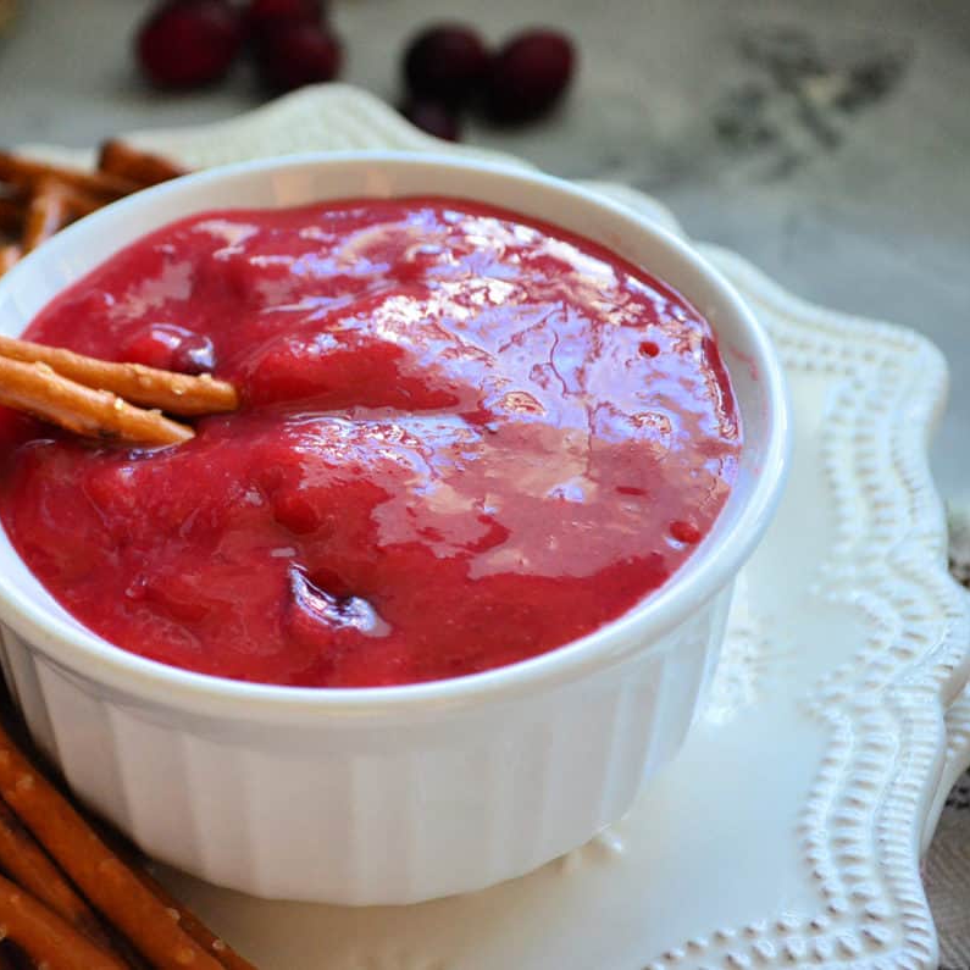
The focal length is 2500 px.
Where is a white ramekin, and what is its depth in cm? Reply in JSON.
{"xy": [359, 744], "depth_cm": 26.0}
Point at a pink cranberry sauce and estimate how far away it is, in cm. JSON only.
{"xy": [375, 444], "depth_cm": 27.6}
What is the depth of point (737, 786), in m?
0.30
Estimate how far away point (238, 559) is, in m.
0.27
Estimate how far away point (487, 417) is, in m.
0.28
